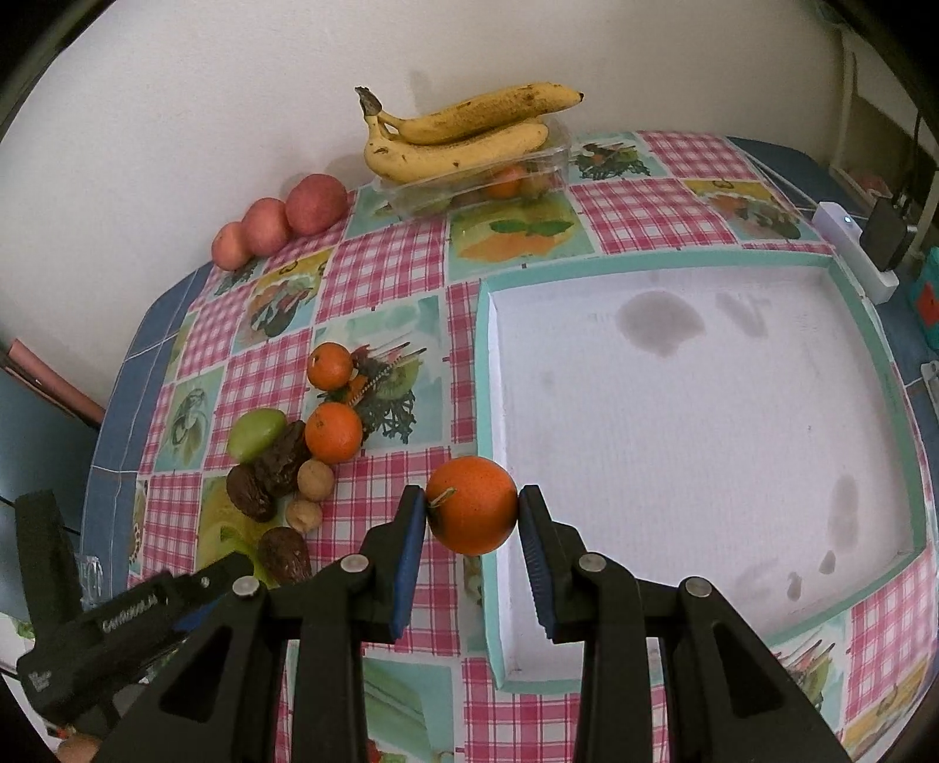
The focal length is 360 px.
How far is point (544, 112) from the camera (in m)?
0.251
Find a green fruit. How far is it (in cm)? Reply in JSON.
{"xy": [259, 427], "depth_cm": 22.8}
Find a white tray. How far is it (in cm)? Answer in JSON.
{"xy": [705, 411], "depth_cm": 17.4}
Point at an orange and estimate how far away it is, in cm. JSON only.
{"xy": [474, 515], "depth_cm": 11.2}
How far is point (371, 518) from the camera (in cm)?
20.7
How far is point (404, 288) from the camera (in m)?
0.277
